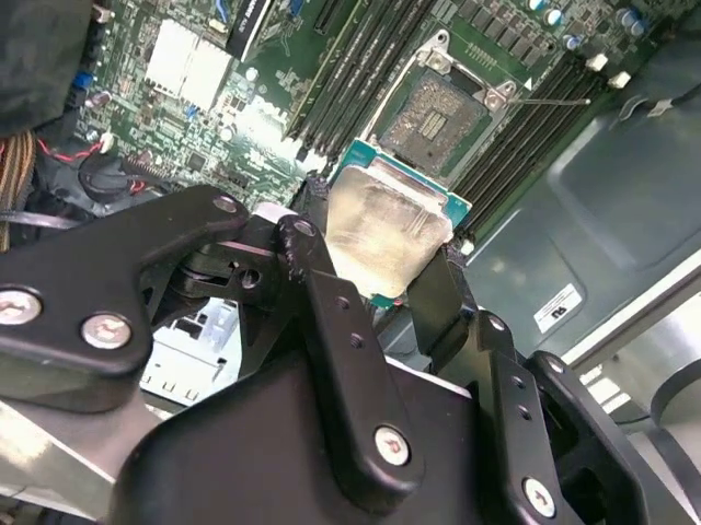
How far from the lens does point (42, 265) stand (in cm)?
6.4

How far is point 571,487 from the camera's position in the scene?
93 millimetres

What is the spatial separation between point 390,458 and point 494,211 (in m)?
0.30

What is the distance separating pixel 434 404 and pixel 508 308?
0.22 meters

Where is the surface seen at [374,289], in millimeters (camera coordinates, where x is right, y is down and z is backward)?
(9, 10, -158)

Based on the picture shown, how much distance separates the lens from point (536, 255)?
0.29 m

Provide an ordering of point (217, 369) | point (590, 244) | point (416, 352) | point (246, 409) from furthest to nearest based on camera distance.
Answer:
1. point (416, 352)
2. point (217, 369)
3. point (590, 244)
4. point (246, 409)

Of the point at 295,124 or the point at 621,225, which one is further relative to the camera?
the point at 295,124

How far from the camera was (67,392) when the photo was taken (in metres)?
0.06

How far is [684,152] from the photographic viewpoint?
0.738ft

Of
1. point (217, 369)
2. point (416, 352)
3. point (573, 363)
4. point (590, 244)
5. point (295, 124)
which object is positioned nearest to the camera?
point (573, 363)

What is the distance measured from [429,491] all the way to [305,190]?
0.10 metres

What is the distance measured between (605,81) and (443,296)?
0.749 ft

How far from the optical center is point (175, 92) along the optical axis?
286 mm

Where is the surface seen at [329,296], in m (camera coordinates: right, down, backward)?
(-0.004, 0.007, -0.086)

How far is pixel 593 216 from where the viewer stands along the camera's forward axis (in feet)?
0.85

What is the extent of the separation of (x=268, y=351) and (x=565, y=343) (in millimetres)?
185

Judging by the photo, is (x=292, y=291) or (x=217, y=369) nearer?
(x=292, y=291)

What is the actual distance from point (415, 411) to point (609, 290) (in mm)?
188

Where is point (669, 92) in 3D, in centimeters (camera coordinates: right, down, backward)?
(18.6, -9.7, -24.8)

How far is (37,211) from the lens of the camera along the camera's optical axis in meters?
0.32

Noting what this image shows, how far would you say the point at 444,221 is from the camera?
142 mm

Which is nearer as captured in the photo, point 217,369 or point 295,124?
point 295,124
